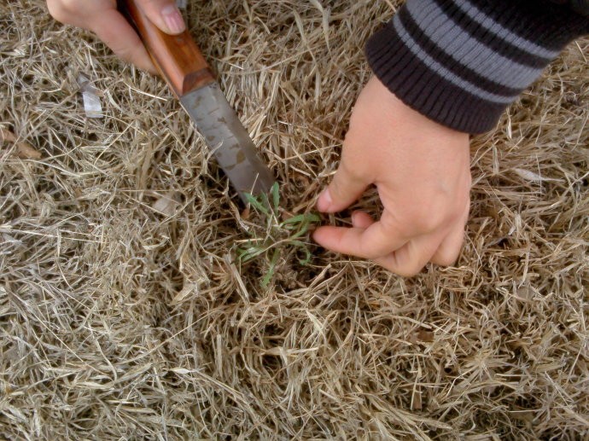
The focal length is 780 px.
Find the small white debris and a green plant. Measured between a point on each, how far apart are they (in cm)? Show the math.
Small white debris: at (90, 97), depth ≈ 55.4 cm
Green plant: at (275, 234), depth ≈ 52.2 cm
Difference in the image plane ≈ 16.5 cm
Depth difference = 55.4 - 52.2 = 3.2 cm
Straight-line distance = √(difference in the image plane² + depth difference²) = √(16.5² + 3.2²) = 16.8 cm
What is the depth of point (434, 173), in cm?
44.8
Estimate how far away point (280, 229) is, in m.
0.520
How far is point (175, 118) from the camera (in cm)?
53.8
